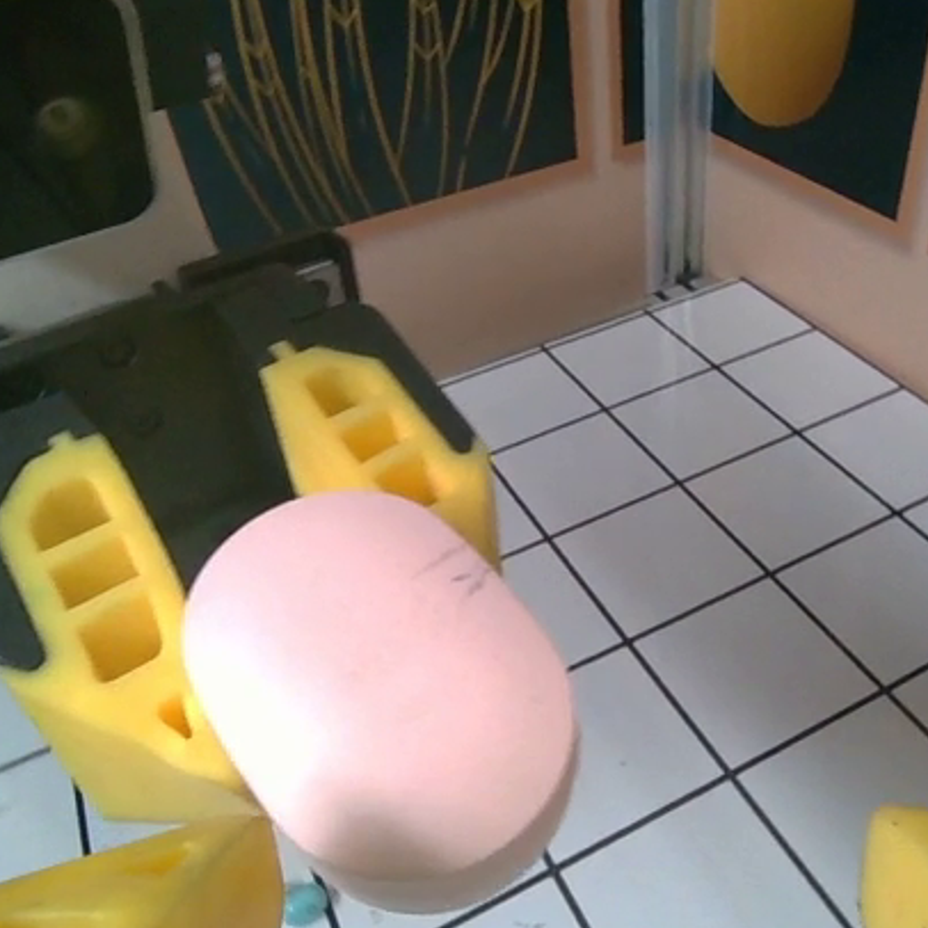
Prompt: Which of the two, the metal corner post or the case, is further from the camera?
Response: the metal corner post

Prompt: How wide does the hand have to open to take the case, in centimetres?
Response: 3.8cm

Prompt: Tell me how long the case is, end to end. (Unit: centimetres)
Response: 5.8cm

